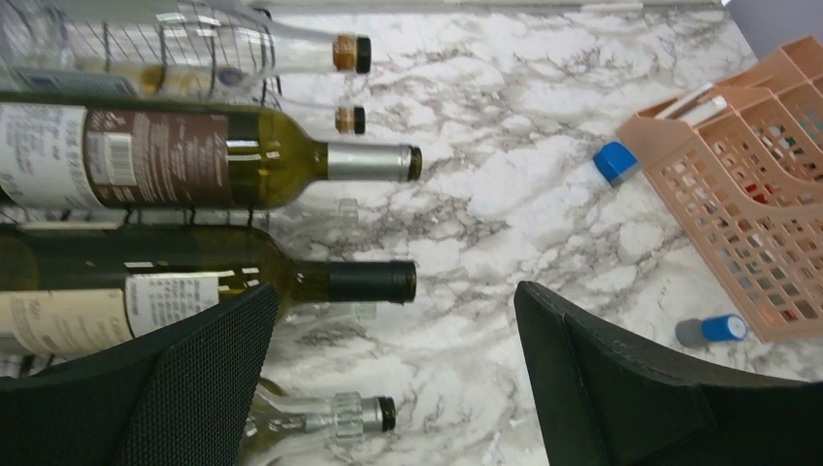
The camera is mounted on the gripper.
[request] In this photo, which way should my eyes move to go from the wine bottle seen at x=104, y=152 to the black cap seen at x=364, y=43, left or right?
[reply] right
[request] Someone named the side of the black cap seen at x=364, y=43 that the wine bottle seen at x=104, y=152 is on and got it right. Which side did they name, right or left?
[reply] left
